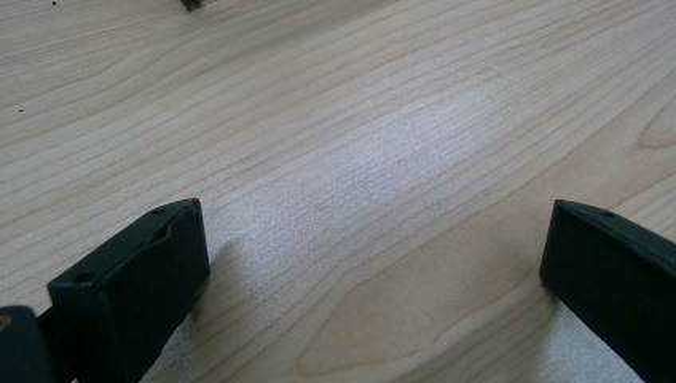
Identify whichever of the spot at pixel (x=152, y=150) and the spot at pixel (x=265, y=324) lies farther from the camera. spot at pixel (x=152, y=150)
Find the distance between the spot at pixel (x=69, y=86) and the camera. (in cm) 12.7
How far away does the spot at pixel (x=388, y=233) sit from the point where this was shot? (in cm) 10.3
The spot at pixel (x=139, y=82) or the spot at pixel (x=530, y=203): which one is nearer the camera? spot at pixel (x=530, y=203)
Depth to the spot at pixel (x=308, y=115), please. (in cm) 12.2
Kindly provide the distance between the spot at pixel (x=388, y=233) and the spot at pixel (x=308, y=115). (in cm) 5.0
